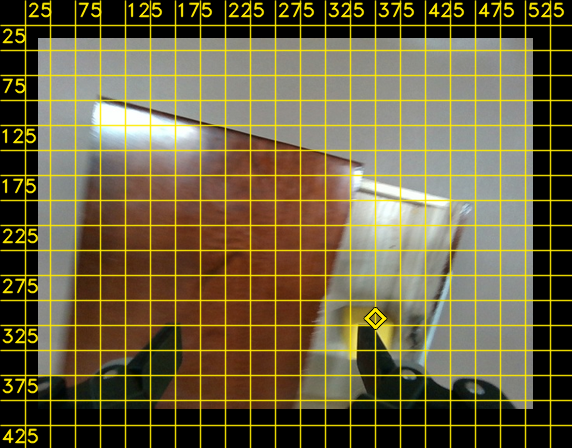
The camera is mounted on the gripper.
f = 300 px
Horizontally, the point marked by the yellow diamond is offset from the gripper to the right.
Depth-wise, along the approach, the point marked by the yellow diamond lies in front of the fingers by 22.0 centimetres.
